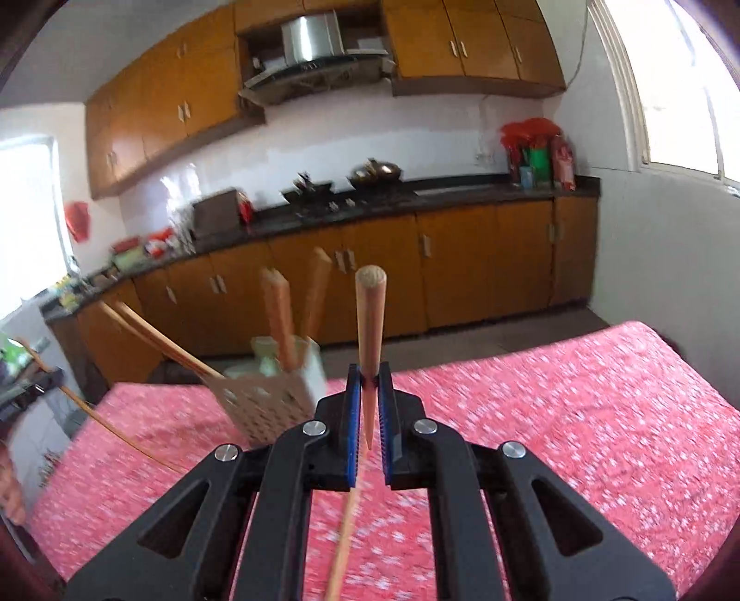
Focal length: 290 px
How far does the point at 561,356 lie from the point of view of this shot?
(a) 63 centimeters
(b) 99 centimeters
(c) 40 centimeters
c
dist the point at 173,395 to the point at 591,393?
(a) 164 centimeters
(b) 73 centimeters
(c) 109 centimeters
b
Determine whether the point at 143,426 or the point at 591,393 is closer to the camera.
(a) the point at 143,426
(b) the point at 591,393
b
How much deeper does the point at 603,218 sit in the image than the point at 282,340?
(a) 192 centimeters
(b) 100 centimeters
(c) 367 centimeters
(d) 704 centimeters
b
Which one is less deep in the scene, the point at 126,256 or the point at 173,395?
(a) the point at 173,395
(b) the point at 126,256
a
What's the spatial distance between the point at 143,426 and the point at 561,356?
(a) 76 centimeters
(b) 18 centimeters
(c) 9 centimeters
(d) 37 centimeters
a
